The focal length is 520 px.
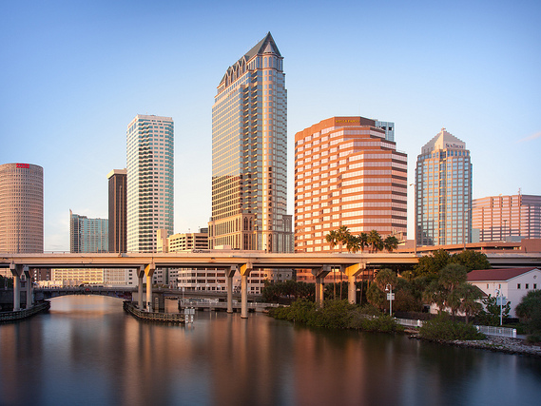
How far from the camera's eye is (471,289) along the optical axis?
77.9 meters

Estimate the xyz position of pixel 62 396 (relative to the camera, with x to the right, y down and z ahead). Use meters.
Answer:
(-17.89, 16.66, 44.87)

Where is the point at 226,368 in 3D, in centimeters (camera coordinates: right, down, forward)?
(-480, 1815, 5721)

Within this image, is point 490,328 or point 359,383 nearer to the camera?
point 359,383

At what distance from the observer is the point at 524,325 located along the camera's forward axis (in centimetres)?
7534

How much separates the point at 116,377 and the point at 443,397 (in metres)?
31.2

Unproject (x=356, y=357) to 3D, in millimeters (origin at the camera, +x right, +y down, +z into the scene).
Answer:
(10437, 18893, 63518)

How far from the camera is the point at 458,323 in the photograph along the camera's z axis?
74068mm

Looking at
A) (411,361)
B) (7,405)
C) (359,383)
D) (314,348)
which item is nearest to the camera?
(7,405)

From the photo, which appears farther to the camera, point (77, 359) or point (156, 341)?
point (156, 341)

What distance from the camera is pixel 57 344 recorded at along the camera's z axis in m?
76.1

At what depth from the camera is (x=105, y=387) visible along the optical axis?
48.2 metres

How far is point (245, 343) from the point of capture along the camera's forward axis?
76.0 meters

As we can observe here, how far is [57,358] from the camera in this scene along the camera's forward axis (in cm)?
6384

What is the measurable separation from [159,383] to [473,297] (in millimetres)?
49026

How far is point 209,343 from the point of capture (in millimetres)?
76107

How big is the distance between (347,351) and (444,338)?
607 inches

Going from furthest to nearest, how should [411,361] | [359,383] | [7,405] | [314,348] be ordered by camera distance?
[314,348]
[411,361]
[359,383]
[7,405]

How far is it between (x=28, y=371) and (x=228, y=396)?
2497 centimetres

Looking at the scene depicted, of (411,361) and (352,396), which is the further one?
(411,361)

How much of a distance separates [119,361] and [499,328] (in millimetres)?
52268

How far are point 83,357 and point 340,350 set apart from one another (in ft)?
108

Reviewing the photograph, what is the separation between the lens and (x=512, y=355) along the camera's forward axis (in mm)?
63182
